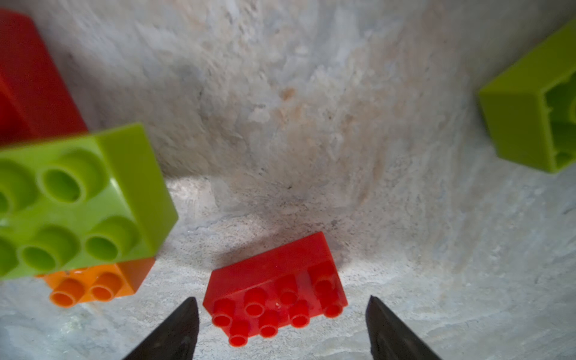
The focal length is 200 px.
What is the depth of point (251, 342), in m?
0.14
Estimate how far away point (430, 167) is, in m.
0.09
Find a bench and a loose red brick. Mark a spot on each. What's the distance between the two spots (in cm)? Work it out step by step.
Bench: at (311, 124), depth ≈ 8.1 cm
Loose red brick: at (274, 289), depth ≈ 9.2 cm
Offset across the image ≈ 6.8 cm
Depth offset = 9.2 - 8.1 = 1.1 cm
Distance = √(offset across the image² + depth offset²) = √(6.8² + 1.1²) = 6.9 cm
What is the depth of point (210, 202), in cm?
9.3
